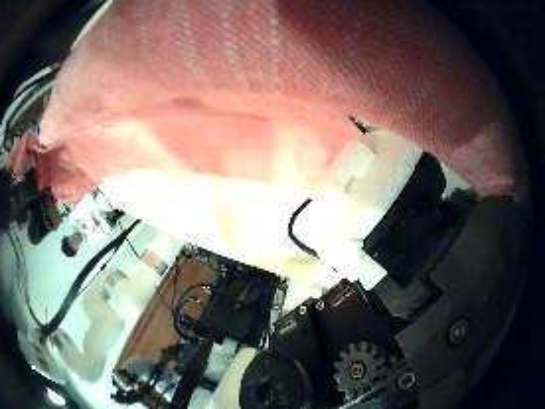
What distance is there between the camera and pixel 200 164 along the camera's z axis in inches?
7.69

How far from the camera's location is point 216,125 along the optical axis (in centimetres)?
15.3

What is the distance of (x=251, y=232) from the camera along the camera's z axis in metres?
0.263

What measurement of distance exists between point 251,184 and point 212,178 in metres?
0.063

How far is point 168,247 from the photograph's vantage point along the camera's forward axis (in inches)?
15.08

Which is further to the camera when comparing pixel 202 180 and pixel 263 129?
pixel 202 180

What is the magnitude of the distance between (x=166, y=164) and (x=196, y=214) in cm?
11.3

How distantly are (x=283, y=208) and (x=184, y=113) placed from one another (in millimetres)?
181

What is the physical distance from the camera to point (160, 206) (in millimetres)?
299

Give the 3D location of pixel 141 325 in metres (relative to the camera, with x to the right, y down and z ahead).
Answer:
(-1.297, 1.211, 0.834)

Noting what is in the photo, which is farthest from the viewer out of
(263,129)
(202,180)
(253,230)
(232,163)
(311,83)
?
(253,230)

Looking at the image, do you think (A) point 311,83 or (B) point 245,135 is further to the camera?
(B) point 245,135

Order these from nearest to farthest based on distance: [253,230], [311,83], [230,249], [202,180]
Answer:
[311,83], [202,180], [253,230], [230,249]

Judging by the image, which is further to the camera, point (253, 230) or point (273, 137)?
point (253, 230)

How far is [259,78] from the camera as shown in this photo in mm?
113

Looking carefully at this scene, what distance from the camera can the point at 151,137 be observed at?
0.177 m

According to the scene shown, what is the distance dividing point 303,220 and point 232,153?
0.435 ft

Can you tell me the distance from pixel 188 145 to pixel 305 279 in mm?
361

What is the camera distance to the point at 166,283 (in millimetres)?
1257

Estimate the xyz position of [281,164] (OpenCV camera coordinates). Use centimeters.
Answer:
(1.1, -4.5, 16.8)

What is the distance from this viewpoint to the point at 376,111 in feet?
0.347

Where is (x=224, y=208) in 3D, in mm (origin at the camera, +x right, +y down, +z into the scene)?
(-81, 6, 242)

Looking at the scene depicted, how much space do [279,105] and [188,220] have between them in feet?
0.953
